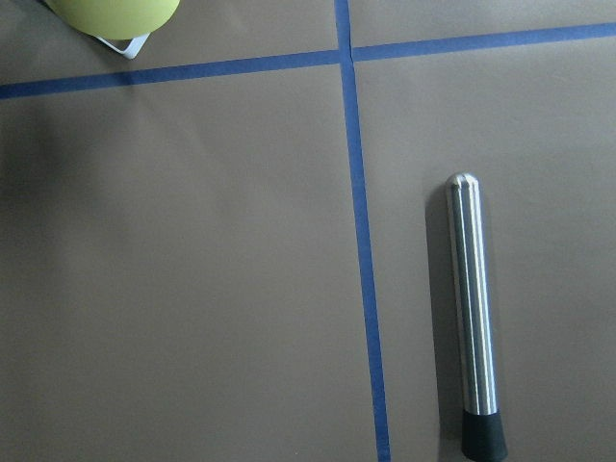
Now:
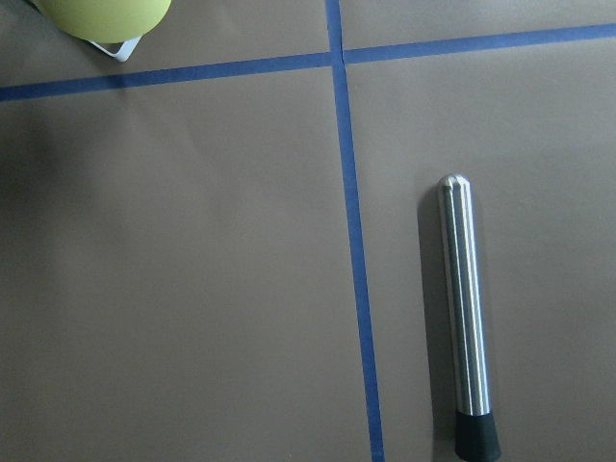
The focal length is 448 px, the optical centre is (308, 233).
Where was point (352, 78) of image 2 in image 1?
[361, 75]
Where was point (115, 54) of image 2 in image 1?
[124, 51]
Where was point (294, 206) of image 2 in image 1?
[301, 204]
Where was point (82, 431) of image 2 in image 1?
[88, 429]
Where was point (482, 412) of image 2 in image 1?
[489, 411]
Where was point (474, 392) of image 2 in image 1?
[481, 391]
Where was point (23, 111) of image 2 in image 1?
[30, 108]
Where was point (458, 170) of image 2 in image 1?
[466, 169]
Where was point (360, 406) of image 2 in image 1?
[366, 405]
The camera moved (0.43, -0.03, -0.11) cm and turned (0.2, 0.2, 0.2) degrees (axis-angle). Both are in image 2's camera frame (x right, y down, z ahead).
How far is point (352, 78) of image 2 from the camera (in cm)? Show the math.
Match in image 1: (361, 75)
Lens distortion: small
Corrected for the turn = (361, 75) rotated by (-0.2, -0.2, -0.2) degrees = (359, 77)
Shift in x = 359 - 352 = 7 px, too small to triangulate
Depth by eye: about 32.5 cm
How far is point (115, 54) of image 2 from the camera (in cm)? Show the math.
Match in image 1: (124, 51)
Lens distortion: small
Corrected for the turn = (124, 51) rotated by (-0.2, -0.2, -0.2) degrees = (122, 53)
Shift in x = 122 - 115 = 7 px, too small to triangulate
Depth by eye: about 30.8 cm
